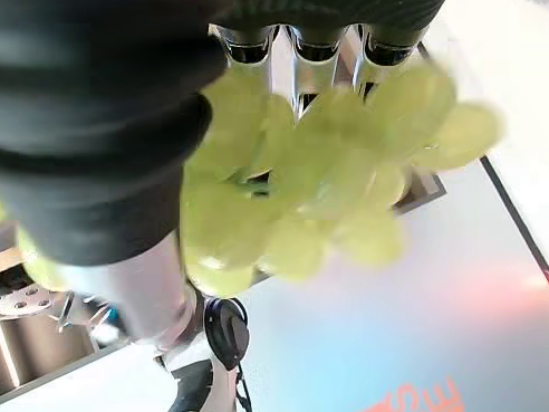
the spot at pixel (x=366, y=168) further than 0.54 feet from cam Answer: no
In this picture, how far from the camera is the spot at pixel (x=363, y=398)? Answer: about 4.3 feet
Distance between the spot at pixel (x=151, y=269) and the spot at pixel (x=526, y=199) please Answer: about 5.4 feet
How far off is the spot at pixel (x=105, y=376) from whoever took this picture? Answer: about 4.4 feet
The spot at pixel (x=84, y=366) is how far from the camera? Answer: about 4.4 feet
